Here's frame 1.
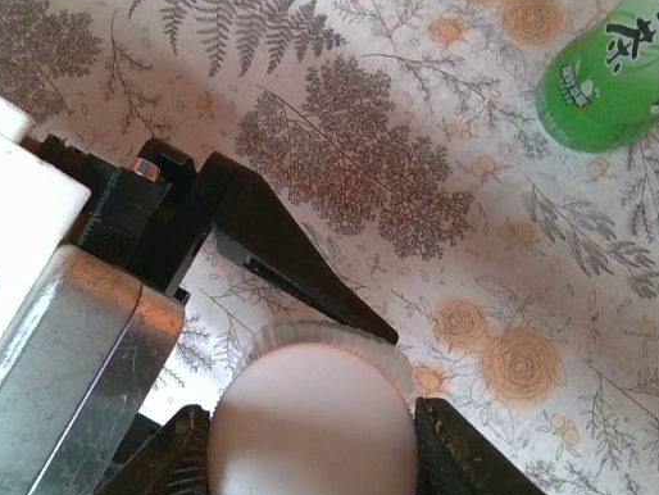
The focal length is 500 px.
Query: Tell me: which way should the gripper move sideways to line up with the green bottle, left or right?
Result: Right.
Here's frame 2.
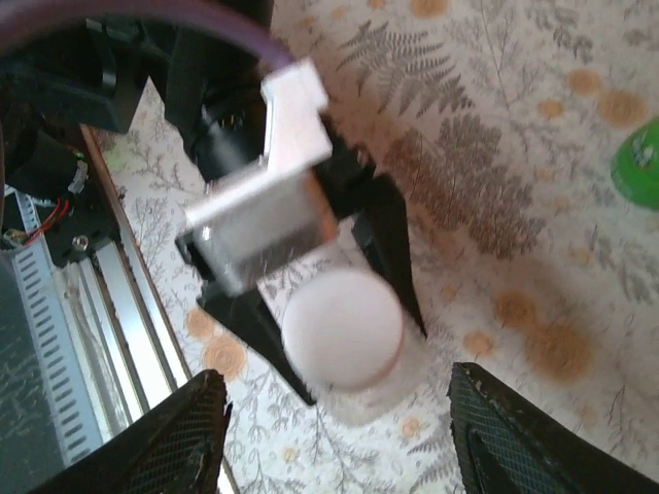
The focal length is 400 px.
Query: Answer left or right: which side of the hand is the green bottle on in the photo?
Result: Right.
